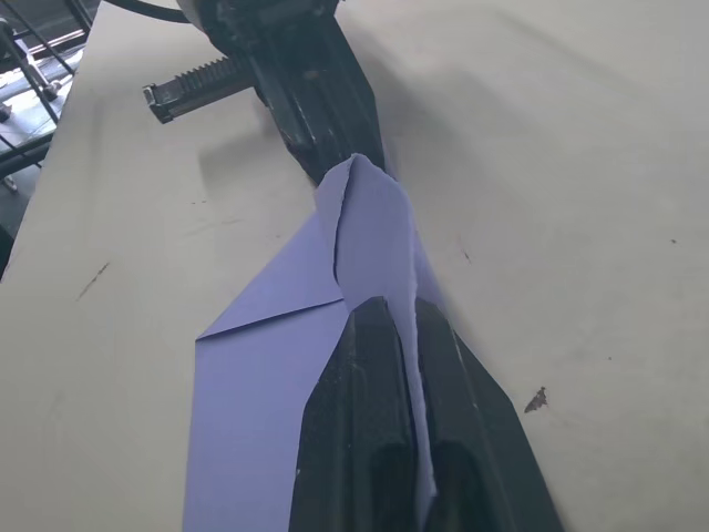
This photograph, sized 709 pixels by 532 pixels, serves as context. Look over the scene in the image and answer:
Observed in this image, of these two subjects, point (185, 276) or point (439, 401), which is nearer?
point (439, 401)

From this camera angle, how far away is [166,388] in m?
0.118

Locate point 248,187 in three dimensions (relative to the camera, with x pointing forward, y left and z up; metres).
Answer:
(0.168, 0.041, 0.029)

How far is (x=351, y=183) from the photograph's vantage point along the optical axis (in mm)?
117

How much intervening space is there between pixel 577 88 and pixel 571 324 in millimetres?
107

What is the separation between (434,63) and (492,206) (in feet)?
0.310

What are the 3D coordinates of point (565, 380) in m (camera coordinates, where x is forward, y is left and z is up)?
(0.100, -0.049, -0.027)

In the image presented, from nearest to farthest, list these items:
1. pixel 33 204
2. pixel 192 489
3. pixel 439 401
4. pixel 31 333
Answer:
pixel 439 401 < pixel 192 489 < pixel 31 333 < pixel 33 204

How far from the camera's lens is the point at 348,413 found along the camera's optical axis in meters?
0.063

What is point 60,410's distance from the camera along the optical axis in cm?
12.1

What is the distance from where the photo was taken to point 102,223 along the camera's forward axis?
0.567ft

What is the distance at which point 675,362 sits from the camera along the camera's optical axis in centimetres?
9.7

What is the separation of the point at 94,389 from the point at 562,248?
0.456ft

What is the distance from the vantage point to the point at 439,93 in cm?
18.2

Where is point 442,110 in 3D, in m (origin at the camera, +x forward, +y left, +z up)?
(0.175, -0.036, 0.062)

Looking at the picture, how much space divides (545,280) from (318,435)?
0.081 metres

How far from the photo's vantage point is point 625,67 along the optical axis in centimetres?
16.8

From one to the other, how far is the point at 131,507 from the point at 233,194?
108 millimetres

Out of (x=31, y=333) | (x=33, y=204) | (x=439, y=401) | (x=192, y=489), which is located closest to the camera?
(x=439, y=401)

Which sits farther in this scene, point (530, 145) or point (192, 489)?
point (530, 145)

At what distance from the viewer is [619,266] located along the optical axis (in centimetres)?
11.5

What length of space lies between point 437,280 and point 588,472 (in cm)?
5.7
